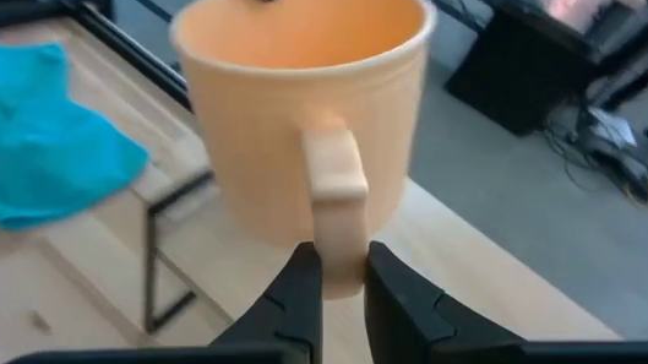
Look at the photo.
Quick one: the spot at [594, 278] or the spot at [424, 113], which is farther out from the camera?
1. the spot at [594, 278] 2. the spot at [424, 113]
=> 2
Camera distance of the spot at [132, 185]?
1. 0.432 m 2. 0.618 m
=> 1
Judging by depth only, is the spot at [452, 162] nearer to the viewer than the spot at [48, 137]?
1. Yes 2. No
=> 2
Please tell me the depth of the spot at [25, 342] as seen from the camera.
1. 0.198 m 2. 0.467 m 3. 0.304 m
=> 3
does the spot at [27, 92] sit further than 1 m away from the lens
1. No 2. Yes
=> 1
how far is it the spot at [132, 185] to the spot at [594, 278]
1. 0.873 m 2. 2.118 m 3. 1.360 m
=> 2
